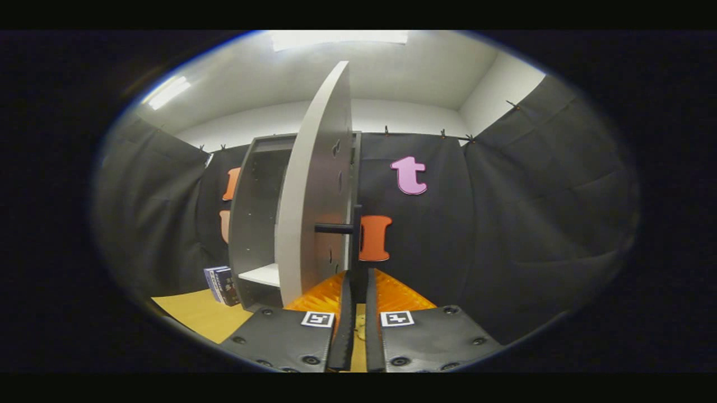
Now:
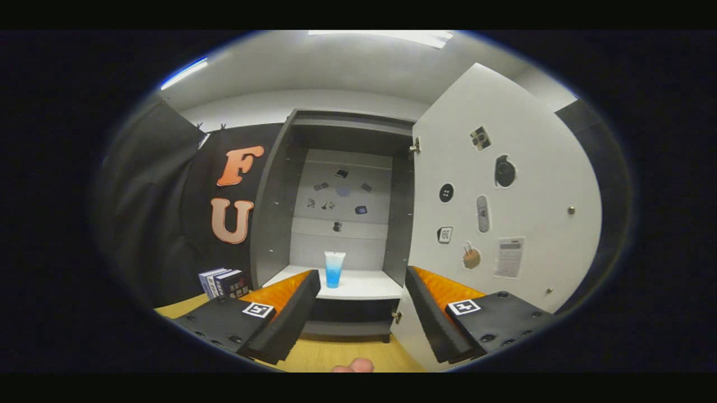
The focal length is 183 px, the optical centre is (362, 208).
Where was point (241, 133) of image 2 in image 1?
[238, 152]
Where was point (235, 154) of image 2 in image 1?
[234, 172]
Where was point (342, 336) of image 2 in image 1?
hidden
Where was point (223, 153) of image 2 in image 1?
[225, 171]
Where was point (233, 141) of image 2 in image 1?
[232, 160]
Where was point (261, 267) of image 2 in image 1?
[238, 262]
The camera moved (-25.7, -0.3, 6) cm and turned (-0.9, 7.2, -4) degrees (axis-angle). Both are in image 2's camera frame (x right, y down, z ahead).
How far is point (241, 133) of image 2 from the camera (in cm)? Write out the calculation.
Same point in image 1: (238, 152)
Lens distortion: too large to triangulate
Estimated depth ~ 99.7 cm
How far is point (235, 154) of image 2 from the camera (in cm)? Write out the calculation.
Same point in image 1: (234, 172)
Lens distortion: too large to triangulate
Estimated depth ~ 96.0 cm
